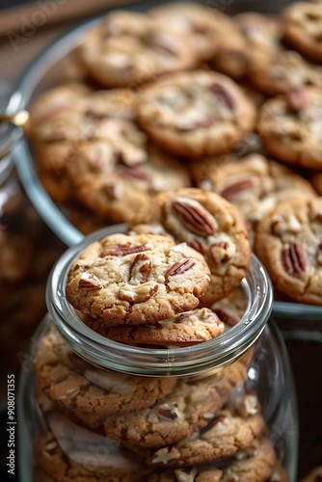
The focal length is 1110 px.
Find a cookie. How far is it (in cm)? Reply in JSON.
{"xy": [137, 279], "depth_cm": 50.2}
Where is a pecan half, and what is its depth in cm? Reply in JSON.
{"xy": [123, 250], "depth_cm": 52.1}
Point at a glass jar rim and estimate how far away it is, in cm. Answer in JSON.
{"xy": [158, 356], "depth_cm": 48.7}
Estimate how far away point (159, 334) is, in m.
0.49
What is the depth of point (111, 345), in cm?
49.1
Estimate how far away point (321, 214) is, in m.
0.62
